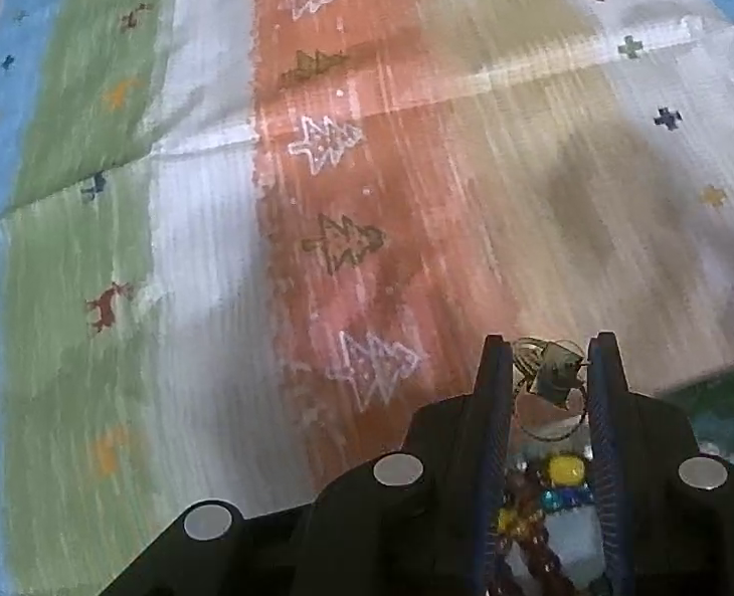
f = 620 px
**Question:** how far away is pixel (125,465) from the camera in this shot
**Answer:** 27.9 centimetres.

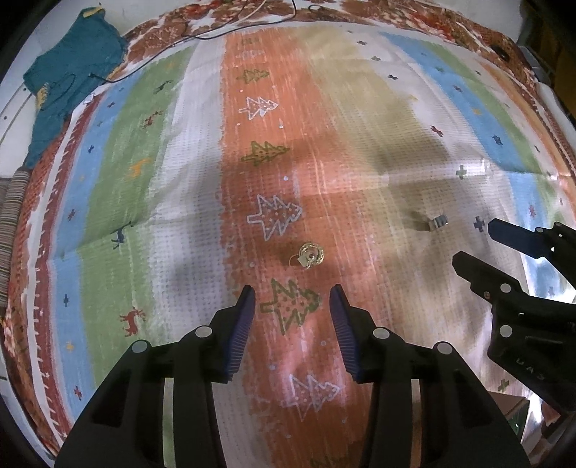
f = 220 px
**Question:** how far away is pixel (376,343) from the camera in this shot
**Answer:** 7.2 centimetres.

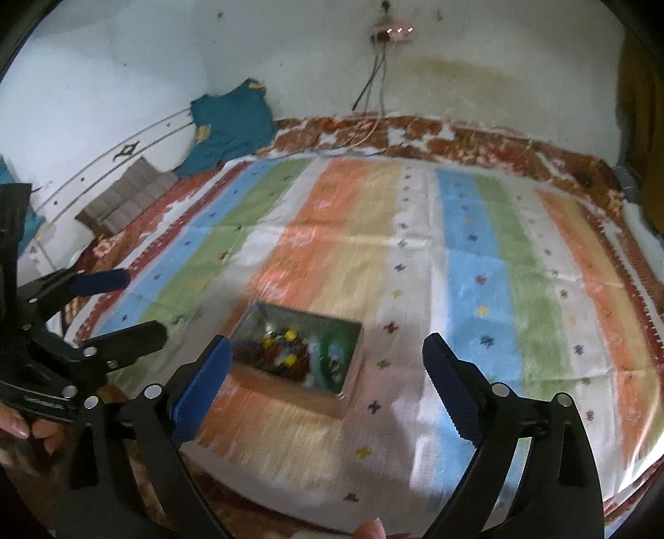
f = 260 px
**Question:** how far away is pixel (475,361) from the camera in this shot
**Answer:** 27.5 centimetres.

